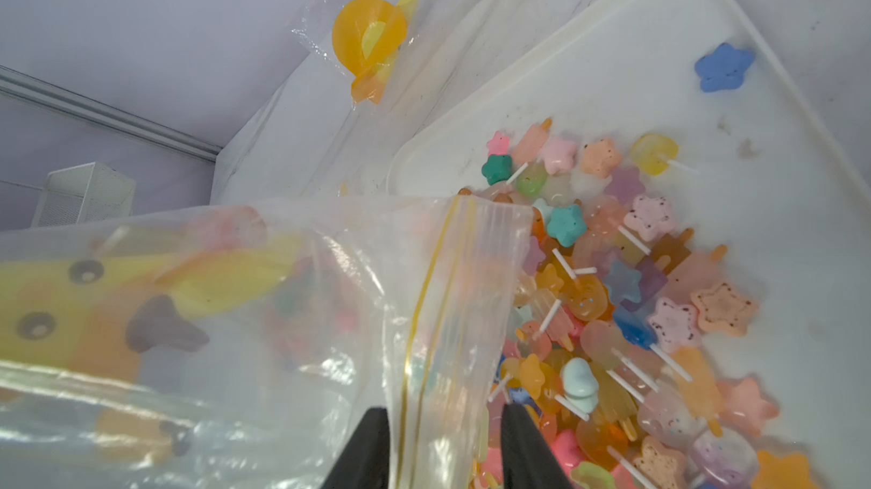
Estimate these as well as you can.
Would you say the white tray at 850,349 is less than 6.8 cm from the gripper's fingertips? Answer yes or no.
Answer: No.
